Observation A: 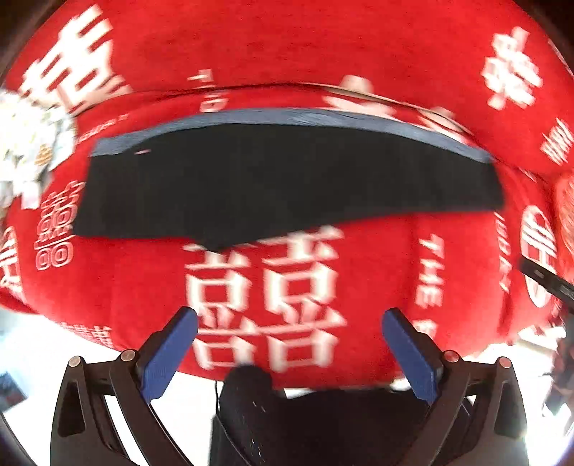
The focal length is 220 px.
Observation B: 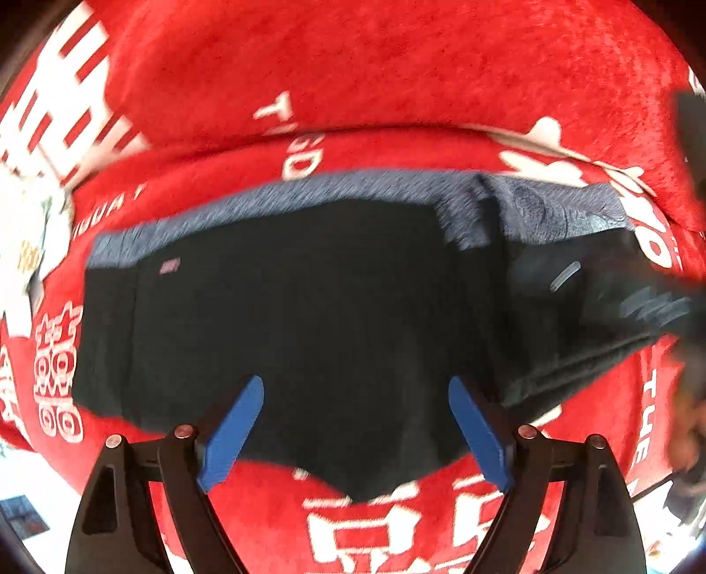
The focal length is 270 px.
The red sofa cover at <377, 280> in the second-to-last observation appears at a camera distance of 27 centimetres.
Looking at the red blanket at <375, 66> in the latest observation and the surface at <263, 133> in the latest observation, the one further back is the surface at <263, 133> in the latest observation.
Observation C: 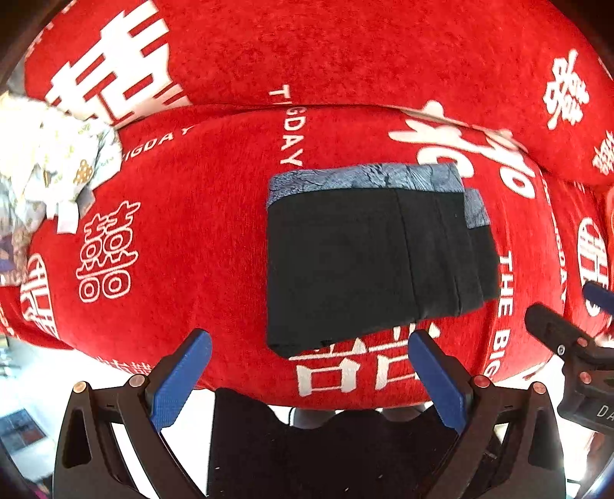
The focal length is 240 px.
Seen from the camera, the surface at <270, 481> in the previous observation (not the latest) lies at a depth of 16 centimetres.
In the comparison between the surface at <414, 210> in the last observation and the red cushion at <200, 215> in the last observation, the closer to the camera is the surface at <414, 210> in the last observation.
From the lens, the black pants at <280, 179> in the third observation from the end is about 27 centimetres away.
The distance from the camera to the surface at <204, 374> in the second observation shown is 17 centimetres.
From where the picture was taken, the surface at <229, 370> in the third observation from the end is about 27 centimetres away.
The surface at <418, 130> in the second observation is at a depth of 23 centimetres.
